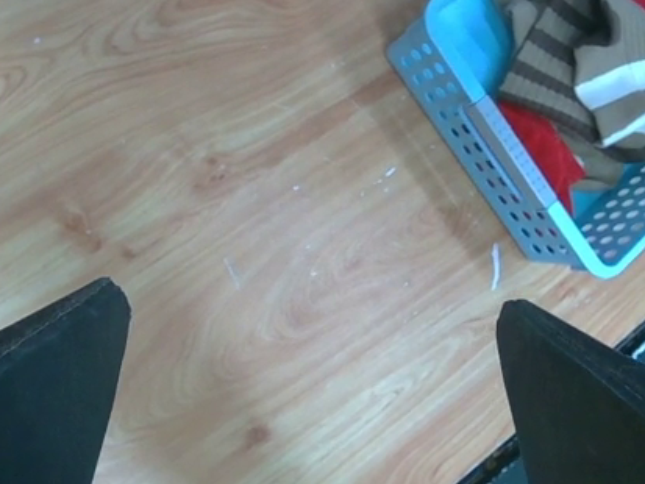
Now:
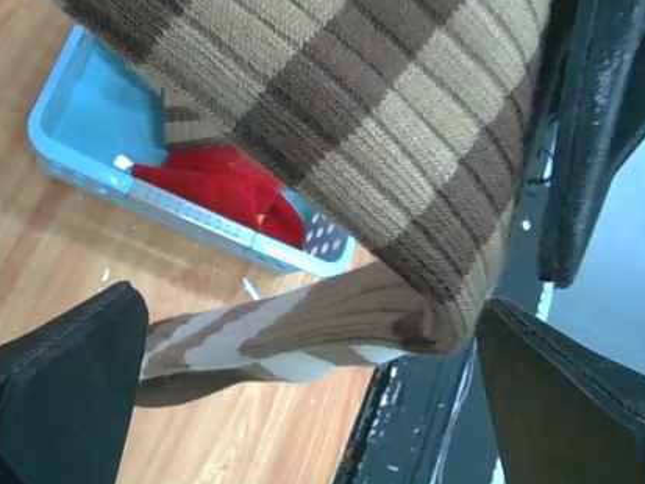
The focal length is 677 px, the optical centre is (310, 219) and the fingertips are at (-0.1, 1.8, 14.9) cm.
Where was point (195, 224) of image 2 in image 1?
[495, 168]
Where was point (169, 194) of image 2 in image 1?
[507, 124]
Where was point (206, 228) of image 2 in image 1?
[500, 178]
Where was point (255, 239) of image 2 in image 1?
[551, 205]
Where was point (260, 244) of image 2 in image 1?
[552, 211]
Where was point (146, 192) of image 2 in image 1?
[488, 110]
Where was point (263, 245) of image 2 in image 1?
[553, 214]
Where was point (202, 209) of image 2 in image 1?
[524, 153]
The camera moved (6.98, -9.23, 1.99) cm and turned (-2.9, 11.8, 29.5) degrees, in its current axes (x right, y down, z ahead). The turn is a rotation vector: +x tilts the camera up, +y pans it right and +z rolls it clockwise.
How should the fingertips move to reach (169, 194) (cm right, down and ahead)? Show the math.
In image 1: (507, 124)
Lens distortion: small
Corrected for the turn = (507, 124) rotated by (2.9, -11.8, -29.5) degrees = (291, 45)
Shift in y = 45 - 194 = -149 px
Pixels from centre = 45 - 219 = -174 px
Depth = (focal length * move down - pixels from centre * move ahead) / shift = (677 * (-9.23) - (-174) * 1.99) / (-149) = (-6248.71 - (-346.26)) / (-149) = -5902.45 / (-149) = 39.6 cm
Right of the camera = (x - centre x) * depth / focal length = (169 - 310) * 39.6 / 677 = -8.2 cm
Down from the camera = (y - centre y) * depth / focal length = (194 - 219) * 39.6 / 677 = -1.5 cm
From the fingertips = (right, down, depth) - fingertips = (-8.2, -1.5, 39.6) - (-0.1, 1.8, 14.9) = (-8.1, -3.3, 24.7) cm
Between the fingers? no
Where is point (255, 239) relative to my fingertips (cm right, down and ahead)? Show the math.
In image 1: (551, 205)
Lens distortion: small
Corrected for the turn = (551, 205) rotated by (2.9, -11.8, -29.5) degrees = (365, 95)
Shift in y = 95 - 239 = -144 px
Pixels from centre = 95 - 219 = -124 px
Depth = (focal length * move down - pixels from centre * move ahead) / shift = (677 * (-9.23) - (-124) * 1.99) / (-144) = (-6248.71 - (-246.76)) / (-144) = -6001.95 / (-144) = 41.7 cm
Right of the camera = (x - centre x) * depth / focal length = (255 - 310) * 41.7 / 677 = -3.4 cm
Down from the camera = (y - centre y) * depth / focal length = (239 - 219) * 41.7 / 677 = 1.2 cm
From the fingertips = (right, down, depth) - fingertips = (-3.4, 1.2, 41.7) - (-0.1, 1.8, 14.9) = (-3.3, -0.6, 26.8) cm
Between the fingers? no
